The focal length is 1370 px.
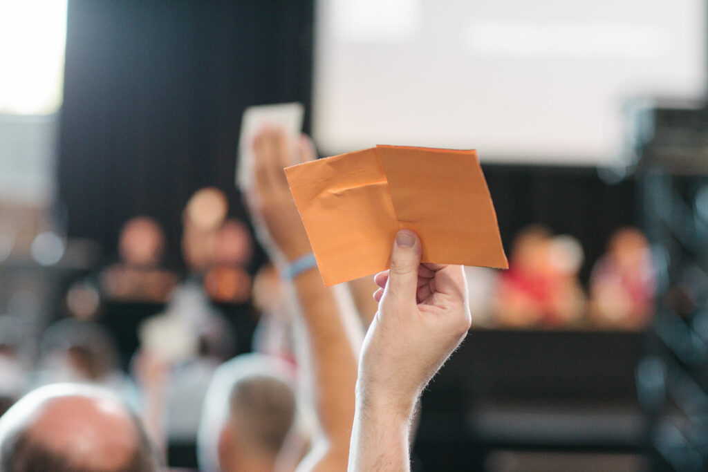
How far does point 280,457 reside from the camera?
8.03 ft

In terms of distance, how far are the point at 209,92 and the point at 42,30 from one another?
1378 mm

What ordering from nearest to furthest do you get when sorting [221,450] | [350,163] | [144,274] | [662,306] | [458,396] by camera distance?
1. [350,163]
2. [221,450]
3. [662,306]
4. [458,396]
5. [144,274]

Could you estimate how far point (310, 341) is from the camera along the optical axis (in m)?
1.51

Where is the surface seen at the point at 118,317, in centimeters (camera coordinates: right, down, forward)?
(-160, 55, 927)

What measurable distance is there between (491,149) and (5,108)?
12.7ft

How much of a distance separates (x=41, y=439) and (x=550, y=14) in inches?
310

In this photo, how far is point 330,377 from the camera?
1.47 m

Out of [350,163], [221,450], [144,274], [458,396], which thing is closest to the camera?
[350,163]

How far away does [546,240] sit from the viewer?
31.4ft

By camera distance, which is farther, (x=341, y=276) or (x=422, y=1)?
(x=422, y=1)

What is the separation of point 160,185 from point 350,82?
75.9 inches

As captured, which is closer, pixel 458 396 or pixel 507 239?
pixel 458 396

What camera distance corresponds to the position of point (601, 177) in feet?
32.8

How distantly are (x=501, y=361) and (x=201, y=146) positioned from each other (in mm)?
2959

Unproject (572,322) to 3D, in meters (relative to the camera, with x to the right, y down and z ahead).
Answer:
(1.41, 0.56, 8.78)

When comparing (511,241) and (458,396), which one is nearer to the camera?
(458,396)

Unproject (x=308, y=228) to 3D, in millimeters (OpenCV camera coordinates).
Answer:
(-35, -6, 1062)

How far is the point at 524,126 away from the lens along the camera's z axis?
8.95 meters

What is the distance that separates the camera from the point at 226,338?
9055 mm

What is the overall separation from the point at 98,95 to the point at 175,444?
16.8 feet

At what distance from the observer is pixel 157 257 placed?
9.87 meters

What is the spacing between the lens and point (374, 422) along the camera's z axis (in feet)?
3.54
